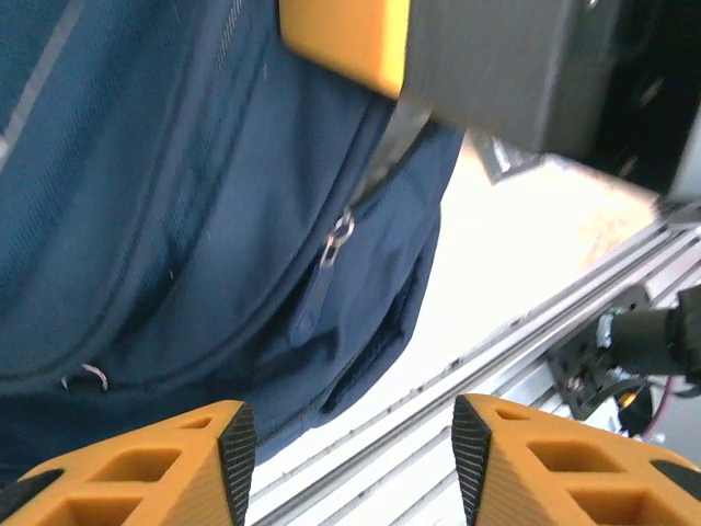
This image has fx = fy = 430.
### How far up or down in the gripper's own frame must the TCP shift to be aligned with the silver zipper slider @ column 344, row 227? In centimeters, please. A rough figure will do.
2 centimeters up

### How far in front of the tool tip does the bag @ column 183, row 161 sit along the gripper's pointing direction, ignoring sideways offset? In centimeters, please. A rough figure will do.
4 centimeters

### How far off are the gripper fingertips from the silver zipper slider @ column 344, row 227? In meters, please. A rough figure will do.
0.06 meters

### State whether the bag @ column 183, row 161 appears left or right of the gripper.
Left

